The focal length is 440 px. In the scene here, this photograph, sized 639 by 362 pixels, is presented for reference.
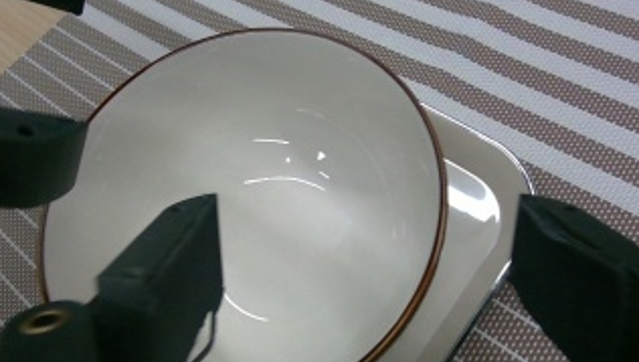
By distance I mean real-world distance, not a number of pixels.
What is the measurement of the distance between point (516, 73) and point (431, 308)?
0.114m

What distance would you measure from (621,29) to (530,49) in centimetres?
4.2

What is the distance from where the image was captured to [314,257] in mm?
178

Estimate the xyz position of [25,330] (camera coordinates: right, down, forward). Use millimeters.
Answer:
(-42, 21, 63)

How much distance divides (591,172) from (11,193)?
0.637ft

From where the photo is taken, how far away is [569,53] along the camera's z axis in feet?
0.652

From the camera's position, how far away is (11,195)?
102mm

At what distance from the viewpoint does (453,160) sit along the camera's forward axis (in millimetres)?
183

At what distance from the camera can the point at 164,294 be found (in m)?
0.071

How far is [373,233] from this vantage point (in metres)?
0.178

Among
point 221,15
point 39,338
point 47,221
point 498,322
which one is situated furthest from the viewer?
point 221,15

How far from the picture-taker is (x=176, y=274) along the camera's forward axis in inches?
3.01

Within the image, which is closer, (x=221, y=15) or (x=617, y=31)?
(x=617, y=31)

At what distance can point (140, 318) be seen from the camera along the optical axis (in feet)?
0.216

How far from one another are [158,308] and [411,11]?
0.670 feet

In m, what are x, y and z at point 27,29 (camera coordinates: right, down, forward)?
(-0.183, -0.095, 0.280)

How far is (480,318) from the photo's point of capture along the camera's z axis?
158 millimetres

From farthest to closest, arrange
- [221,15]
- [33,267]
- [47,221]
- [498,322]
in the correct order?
1. [221,15]
2. [33,267]
3. [498,322]
4. [47,221]

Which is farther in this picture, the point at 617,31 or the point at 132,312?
the point at 617,31

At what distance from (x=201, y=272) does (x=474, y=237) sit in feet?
0.384

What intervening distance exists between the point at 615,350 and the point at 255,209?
0.487ft

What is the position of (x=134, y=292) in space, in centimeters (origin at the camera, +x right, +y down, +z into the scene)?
(-2.8, 1.7, 6.7)

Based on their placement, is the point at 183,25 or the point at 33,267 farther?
the point at 183,25
